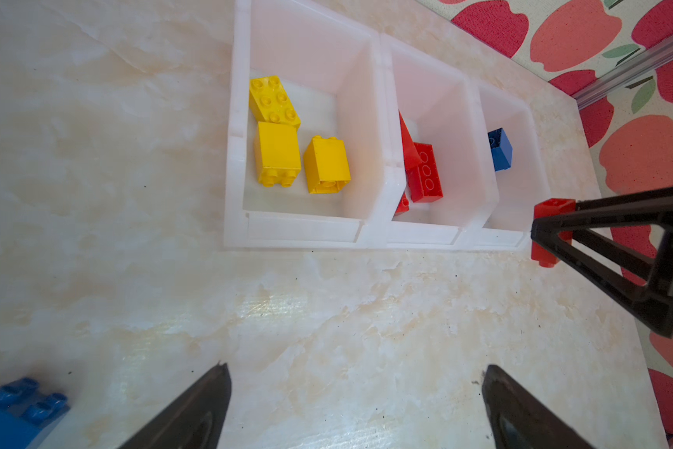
Q: Measured only along the gripper's pointing direction, how far away from the fingertips is the studded yellow brick near column 272, row 107 (mm)? Format: JSON
A: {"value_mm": 196}
Q: Along the approach axis only, how far from the fingertips to the blue brick near column 502, row 149 (mm)? Format: JSON
A: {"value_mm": 263}
Q: Test item: indicate whether the blue brick near column 502, row 149 is located left or right of the gripper. Format: JSON
A: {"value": "right"}
Q: I'm trying to aim at the studded yellow brick near column 272, row 107 — tell me the sideways and up/down shift. Use mm. Format: JSON Use signs: + is right and down.
A: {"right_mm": -73, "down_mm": -73}
